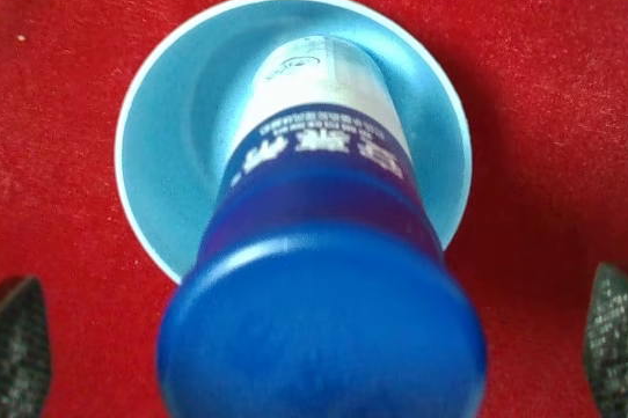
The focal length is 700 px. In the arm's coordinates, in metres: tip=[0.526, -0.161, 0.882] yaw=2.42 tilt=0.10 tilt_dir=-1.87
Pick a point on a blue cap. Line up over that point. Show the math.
Blue cap: at (318, 319)
Going straight down, the gripper lands at: (315, 323)
Offset right in the image ≈ 0.001 m
Offset up in the image ≈ 0.011 m
Image right, in the arm's axes = (cos(yaw), sin(yaw)) = (cos(2.42), sin(2.42)) = (-0.751, 0.661)
Image up, in the arm's axes = (-sin(yaw), cos(yaw)) = (-0.661, -0.751)
Move = offset right × image right + offset up × image up = 0.001 × (-0.751, 0.661) + 0.011 × (-0.661, -0.751) = (-0.008, -0.008) m
New position = tip + move = (0.526, -0.161) + (-0.008, -0.008) = (0.518, -0.169) m
Distance to move = √((-0.008)² + (-0.008)²) = 0.011 m
Lined up before moving (within 0.02 m)? 0.011 < 0.02, so yes
